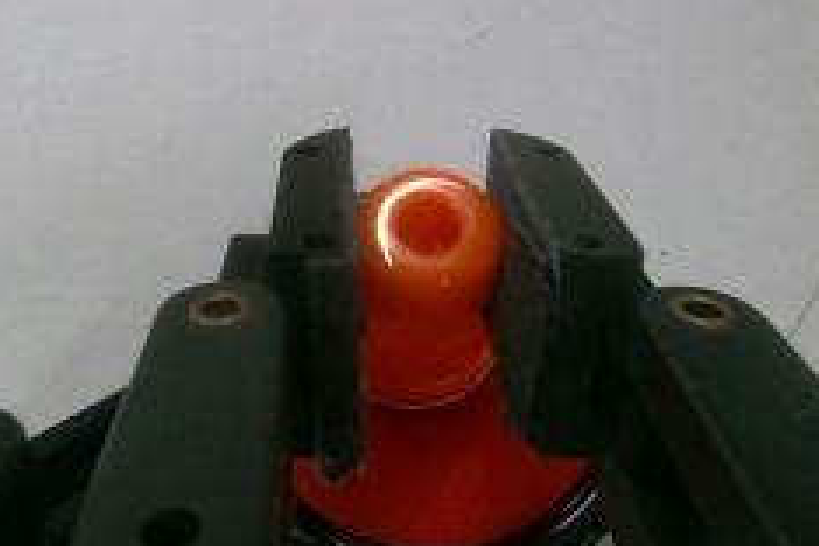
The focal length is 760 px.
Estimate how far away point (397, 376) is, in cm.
10.2
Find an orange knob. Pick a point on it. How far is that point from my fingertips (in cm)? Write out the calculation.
Where the fingertips would meet: pixel (401, 240), depth ≈ 10.8 cm
Orange knob: pixel (425, 218), depth ≈ 9.9 cm
Forward = object depth - fingertip depth = 9.9 - 10.8 = -0.9 cm
Right of the fingertips ≈ 0.3 cm
Down from the fingertips ≈ -0.2 cm
Distance = √(forward² + right² + down²) = √((-0.9)² + 0.3² + (-0.2)²) = 1.0 cm
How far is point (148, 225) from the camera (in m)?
0.143
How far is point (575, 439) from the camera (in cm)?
8.6
